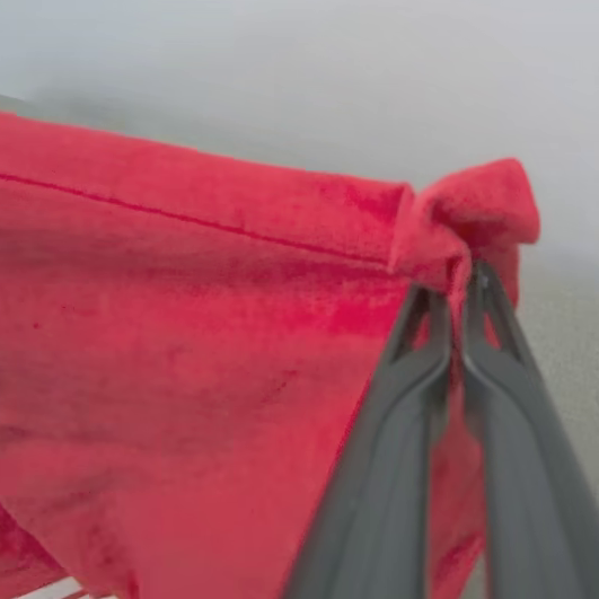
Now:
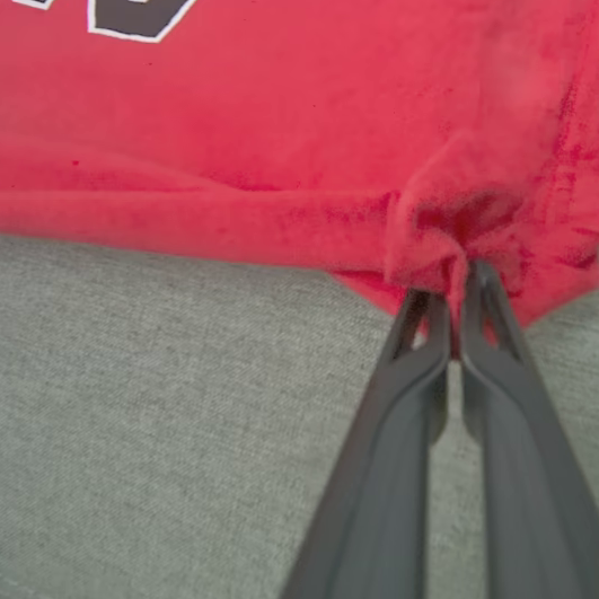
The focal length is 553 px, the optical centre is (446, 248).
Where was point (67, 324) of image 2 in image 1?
out of view
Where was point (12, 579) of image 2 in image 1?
out of view
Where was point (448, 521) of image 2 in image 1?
out of view
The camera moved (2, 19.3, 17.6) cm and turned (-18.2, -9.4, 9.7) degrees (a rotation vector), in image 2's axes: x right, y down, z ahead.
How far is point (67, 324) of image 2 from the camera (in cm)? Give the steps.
Match in image 1: out of view, so can't triangulate
Depth: about 16.1 cm
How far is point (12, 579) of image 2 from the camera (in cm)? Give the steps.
Match in image 1: out of view, so can't triangulate
Depth: about 14.7 cm
